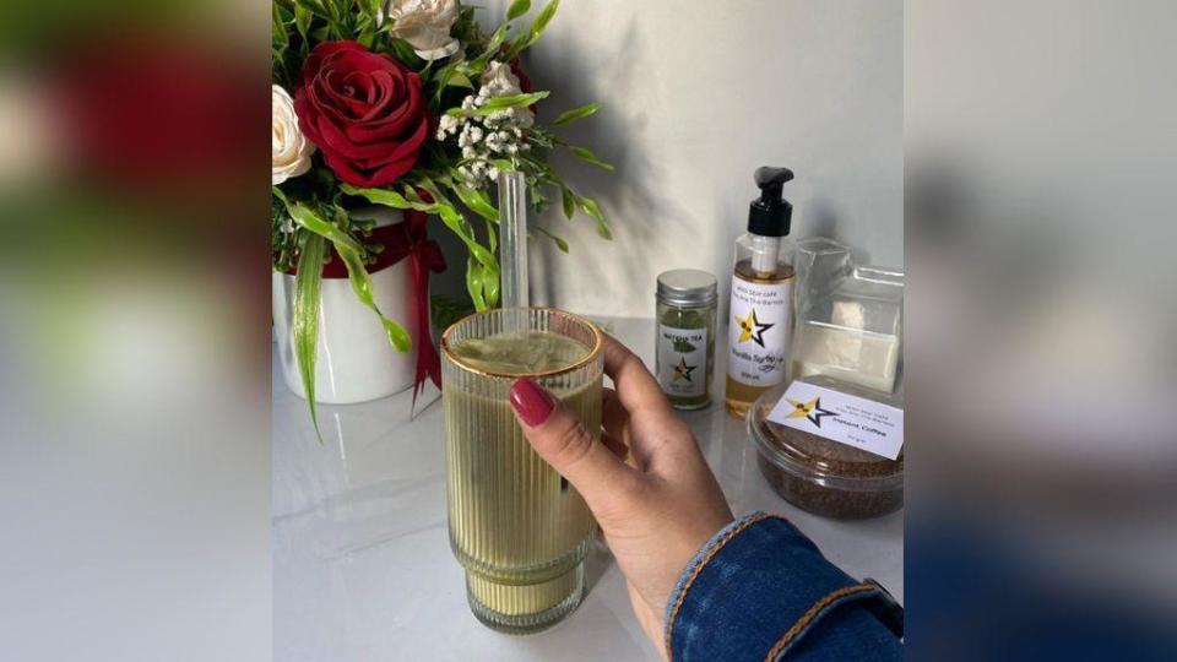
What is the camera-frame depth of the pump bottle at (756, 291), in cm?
83.9
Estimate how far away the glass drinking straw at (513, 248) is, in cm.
59.8
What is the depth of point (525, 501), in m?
0.566
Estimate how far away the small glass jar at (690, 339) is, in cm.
86.6
